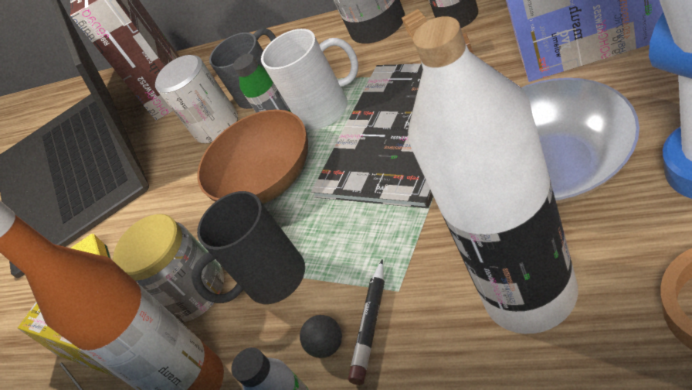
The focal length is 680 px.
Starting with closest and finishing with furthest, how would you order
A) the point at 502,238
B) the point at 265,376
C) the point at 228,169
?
the point at 502,238, the point at 265,376, the point at 228,169

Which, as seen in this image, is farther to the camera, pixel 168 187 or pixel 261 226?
pixel 168 187

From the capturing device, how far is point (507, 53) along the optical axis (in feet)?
2.84

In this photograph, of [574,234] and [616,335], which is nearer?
[616,335]

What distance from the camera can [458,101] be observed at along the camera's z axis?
0.44 meters

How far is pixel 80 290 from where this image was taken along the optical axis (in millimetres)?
564

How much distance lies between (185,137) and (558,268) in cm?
64.0

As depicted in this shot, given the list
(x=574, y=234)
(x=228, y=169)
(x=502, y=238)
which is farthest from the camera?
(x=228, y=169)

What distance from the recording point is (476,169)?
0.46 m

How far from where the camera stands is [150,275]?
28.20 inches

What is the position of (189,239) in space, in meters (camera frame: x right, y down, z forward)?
(-0.171, 0.049, 0.745)

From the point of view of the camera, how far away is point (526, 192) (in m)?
0.48

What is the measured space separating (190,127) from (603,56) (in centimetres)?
55.3

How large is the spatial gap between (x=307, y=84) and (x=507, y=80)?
0.43 metres

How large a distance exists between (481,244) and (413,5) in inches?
23.18

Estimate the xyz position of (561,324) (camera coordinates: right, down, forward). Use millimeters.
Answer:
(193, 116, 607)

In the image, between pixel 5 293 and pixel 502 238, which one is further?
pixel 5 293

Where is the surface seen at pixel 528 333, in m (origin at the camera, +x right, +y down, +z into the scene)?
(0.165, 0.124, 0.613)

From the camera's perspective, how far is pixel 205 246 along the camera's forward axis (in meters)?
0.69

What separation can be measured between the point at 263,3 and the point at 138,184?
0.57m

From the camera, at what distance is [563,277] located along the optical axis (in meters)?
0.57

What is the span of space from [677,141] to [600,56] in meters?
0.19

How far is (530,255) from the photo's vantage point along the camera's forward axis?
530 mm
